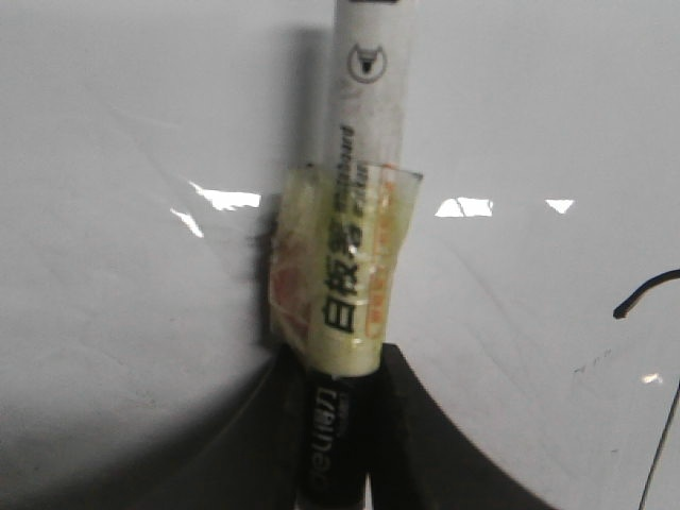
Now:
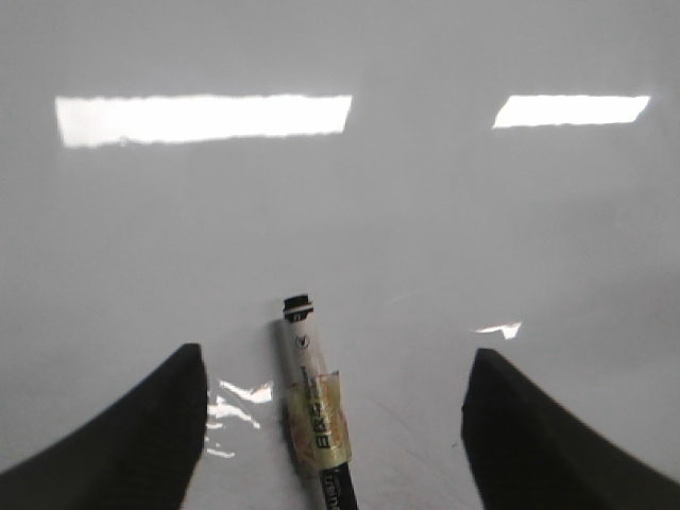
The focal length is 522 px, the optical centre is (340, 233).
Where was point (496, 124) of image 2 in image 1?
out of view
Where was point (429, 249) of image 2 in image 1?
out of view
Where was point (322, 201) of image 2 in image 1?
out of view
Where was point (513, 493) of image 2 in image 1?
on the gripper
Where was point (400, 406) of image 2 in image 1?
[505, 276]
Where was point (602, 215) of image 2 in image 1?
out of view
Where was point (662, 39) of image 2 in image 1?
out of view
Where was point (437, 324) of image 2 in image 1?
[629, 139]
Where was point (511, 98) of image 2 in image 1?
out of view
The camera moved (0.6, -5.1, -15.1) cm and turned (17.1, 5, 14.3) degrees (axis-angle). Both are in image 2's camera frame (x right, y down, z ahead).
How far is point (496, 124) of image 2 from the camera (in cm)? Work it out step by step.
Match in image 1: out of view, so can't triangulate
Estimated depth ≈ 35.3 cm
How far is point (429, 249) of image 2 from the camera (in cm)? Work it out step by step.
Match in image 1: out of view, so can't triangulate
Estimated depth ≈ 31.3 cm
